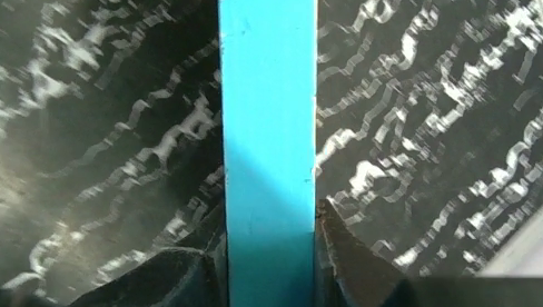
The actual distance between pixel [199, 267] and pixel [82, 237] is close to thirty-five centimetres.
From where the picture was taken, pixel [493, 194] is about fifty-nine centimetres away.
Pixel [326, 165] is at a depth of forty-eight centimetres.
